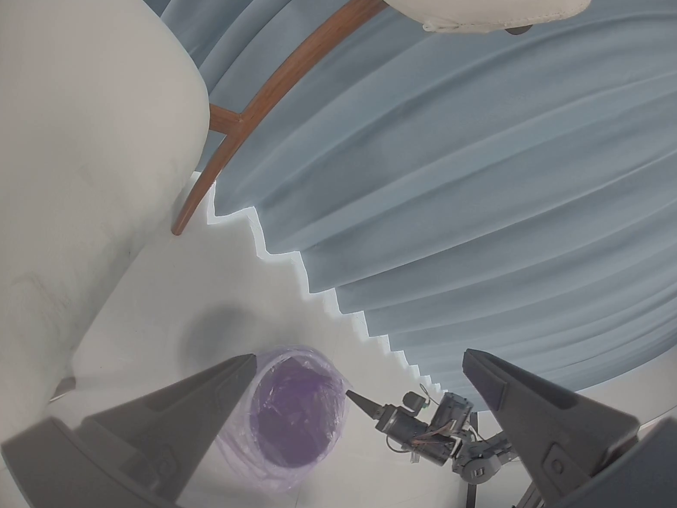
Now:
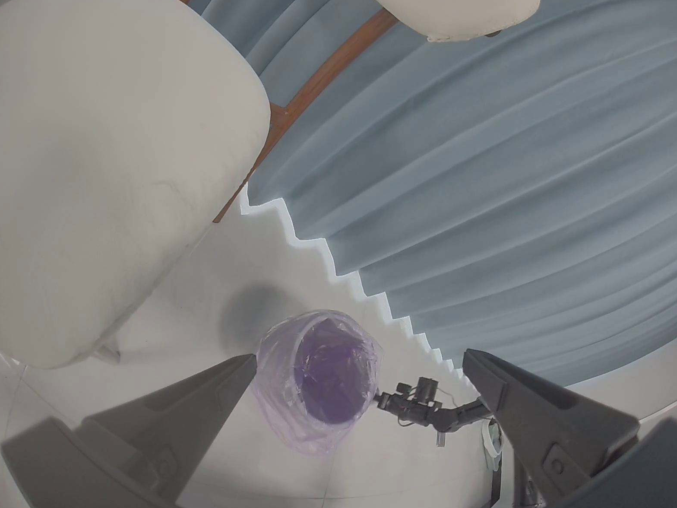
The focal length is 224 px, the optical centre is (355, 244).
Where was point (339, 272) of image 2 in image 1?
[313, 289]
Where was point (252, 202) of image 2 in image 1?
[218, 211]
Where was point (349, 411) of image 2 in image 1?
[313, 451]
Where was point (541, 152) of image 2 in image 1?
[543, 176]
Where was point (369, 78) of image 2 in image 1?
[351, 79]
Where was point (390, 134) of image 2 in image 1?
[374, 145]
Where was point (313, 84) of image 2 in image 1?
[273, 85]
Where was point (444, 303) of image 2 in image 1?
[424, 324]
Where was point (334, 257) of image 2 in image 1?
[308, 272]
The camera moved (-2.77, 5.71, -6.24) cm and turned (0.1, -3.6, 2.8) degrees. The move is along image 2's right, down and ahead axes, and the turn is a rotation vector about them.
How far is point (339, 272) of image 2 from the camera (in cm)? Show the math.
Same point in image 1: (313, 289)
Lens distortion: small
Without the rotation = (313, 289) rotated by (-0.1, 3.6, -2.8) degrees = (330, 291)
Disparity in y = 291 - 272 = 19 px
Pixels from centre = 291 - 244 = 47 px
Depth = (focal length × move down - pixels from centre × move ahead) / disparity = (224 × 5.71 - 47 × (-6.24)) / 19 = (1279.04 - (-293.28)) / 19 = 1572.32 / 19 = 82.8 cm
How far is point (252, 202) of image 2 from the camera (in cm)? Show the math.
Same point in image 1: (218, 211)
Lens distortion: too large to triangulate
Depth ≈ 63.4 cm
